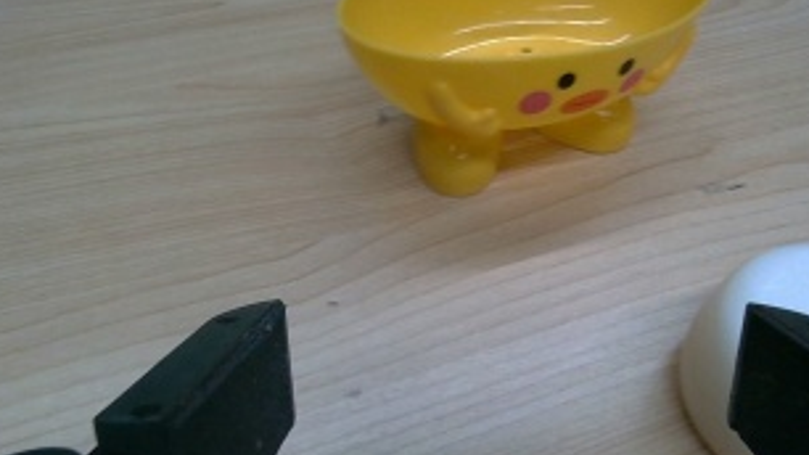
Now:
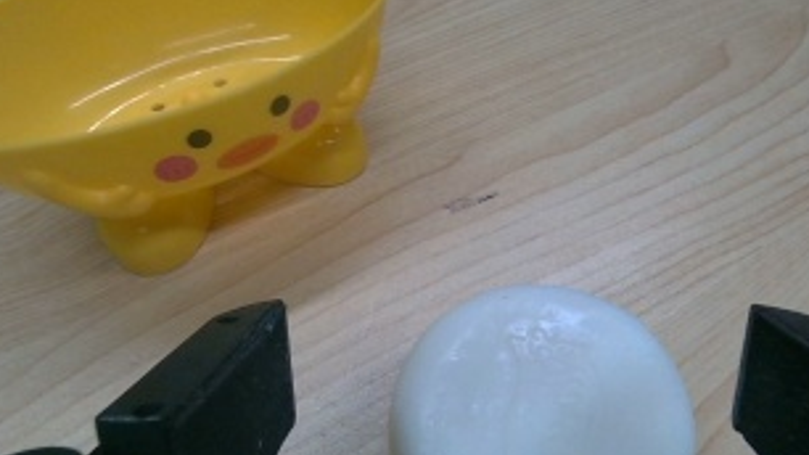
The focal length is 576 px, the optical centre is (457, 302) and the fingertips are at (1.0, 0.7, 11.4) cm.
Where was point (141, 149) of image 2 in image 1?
[524, 79]
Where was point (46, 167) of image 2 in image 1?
[449, 80]
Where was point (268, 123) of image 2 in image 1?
[612, 80]
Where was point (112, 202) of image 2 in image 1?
[478, 121]
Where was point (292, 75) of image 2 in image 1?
[645, 43]
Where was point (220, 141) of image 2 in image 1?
[576, 87]
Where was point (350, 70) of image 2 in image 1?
[669, 51]
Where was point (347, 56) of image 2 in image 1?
[677, 38]
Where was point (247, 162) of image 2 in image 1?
[576, 111]
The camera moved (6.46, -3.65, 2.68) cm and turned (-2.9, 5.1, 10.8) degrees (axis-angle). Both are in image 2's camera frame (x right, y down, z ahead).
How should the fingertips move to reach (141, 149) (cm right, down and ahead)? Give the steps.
Match in image 1: (524, 79)
Lens distortion: small
With the camera's turn undone = (524, 79) rotated by (2.9, -5.1, -10.8) degrees = (427, 42)
Shift in x = 427 - 141 = 286 px
Pixels from centre = 427 - 457 = -30 px
Depth = (focal length × move right - pixels from centre × move ahead) / shift = (576 × 6.46 - (-30) × 2.68) / 286 = (3720.96 - (-80.4)) / 286 = 3801.36 / 286 = 13.3 cm
Right of the camera = (x - centre x) × depth / focal length = (141 - 457) × 13.3 / 576 = -7.3 cm
Down from the camera = (y - centre y) × depth / focal length = (149 - 302) × 13.3 / 576 = -3.5 cm
Offset = (right, down, depth) - fingertips = (-7.3, -3.5, 13.3) - (1.0, 0.7, 11.4) = (-8.3, -4.2, 1.9) cm
If I closed now, would that point be between the fingertips? no
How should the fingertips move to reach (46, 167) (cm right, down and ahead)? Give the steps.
Match in image 1: (449, 80)
Lens distortion: small
With the camera's turn undone = (449, 80) rotated by (2.9, -5.1, -10.8) degrees = (351, 54)
Shift in x = 351 - 46 = 305 px
Pixels from centre = 351 - 457 = -106 px
Depth = (focal length × move right - pixels from centre × move ahead) / shift = (576 × 6.46 - (-106) × 2.68) / 305 = (3720.96 - (-284.08)) / 305 = 4005.04 / 305 = 13.1 cm
Right of the camera ≈ -9.5 cm
Down from the camera ≈ -3.1 cm
Offset = (right, down, depth) - fingertips = (-9.5, -3.1, 13.1) - (1.0, 0.7, 11.4) = (-10.5, -3.8, 1.7) cm
If I closed now, would that point be between the fingertips? no
